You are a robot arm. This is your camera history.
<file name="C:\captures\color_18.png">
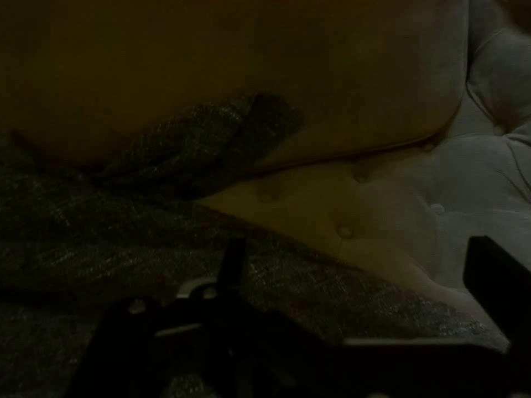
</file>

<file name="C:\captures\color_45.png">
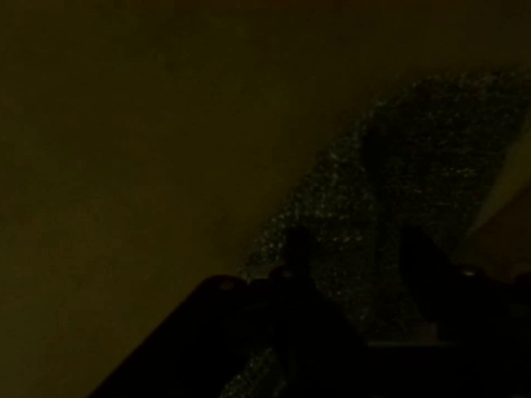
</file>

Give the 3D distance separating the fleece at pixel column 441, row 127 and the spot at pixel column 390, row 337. 4.4 in.
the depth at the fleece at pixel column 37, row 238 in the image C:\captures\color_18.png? 17.0 in.
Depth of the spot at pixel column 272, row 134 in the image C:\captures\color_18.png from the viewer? 22.1 in.
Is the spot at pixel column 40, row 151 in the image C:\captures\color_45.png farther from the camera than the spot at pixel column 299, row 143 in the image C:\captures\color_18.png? No.
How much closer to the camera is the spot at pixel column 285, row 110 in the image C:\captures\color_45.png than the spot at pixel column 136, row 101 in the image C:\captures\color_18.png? 12.6 in.
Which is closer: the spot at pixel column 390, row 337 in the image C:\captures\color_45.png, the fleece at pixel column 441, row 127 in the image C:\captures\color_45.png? The fleece at pixel column 441, row 127 in the image C:\captures\color_45.png.
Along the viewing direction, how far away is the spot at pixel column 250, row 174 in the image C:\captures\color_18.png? 24.0 in.
